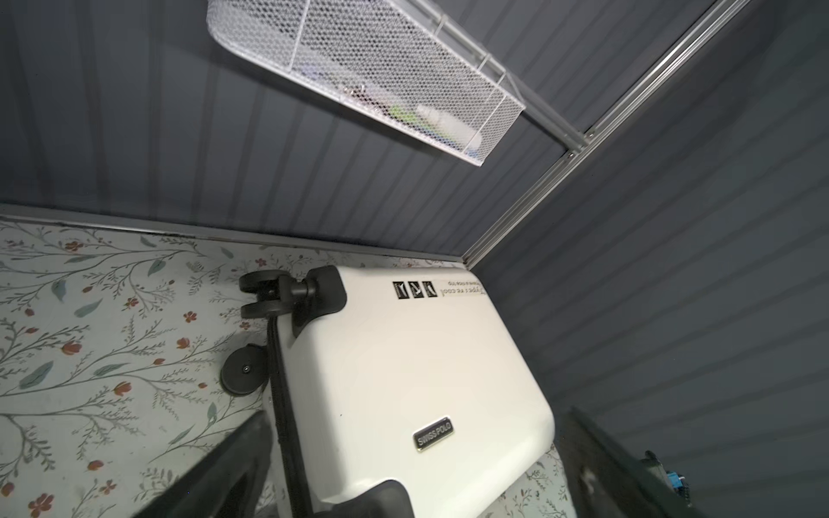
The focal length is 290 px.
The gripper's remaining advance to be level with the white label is 34 centimetres.
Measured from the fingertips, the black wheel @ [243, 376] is 40 centimetres away.
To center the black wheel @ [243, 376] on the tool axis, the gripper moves 23 centimetres left and 23 centimetres down.
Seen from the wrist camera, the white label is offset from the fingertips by 6 centimetres right.
